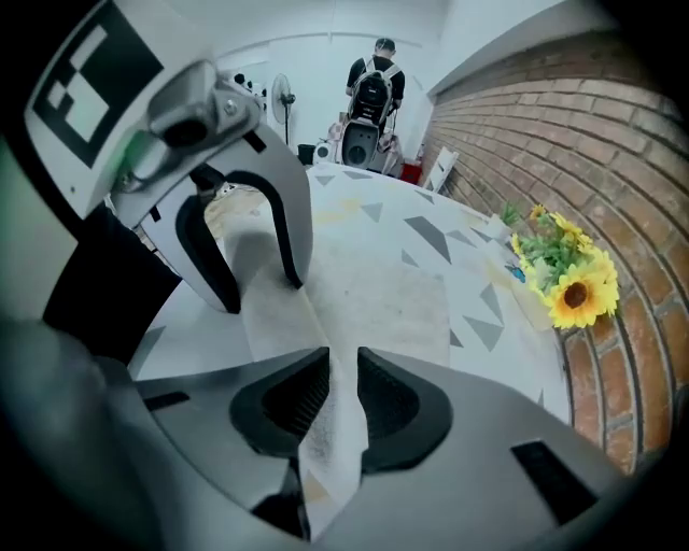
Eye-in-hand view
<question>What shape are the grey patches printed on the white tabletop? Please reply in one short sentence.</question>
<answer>They are angular, mostly triangles and other straight-sided shapes.</answer>
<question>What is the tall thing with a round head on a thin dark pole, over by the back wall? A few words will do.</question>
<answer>A standing electric fan</answer>
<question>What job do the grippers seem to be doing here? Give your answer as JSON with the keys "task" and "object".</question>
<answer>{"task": "gripping and handling a cloth, perhaps to fold or spread it", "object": "pale cloth"}</answer>
<question>Need the camera-distance difference: pixel [368, 207] minus the towel near [377, 285]. Answer in cm. Number only.</question>
<answer>11.1</answer>
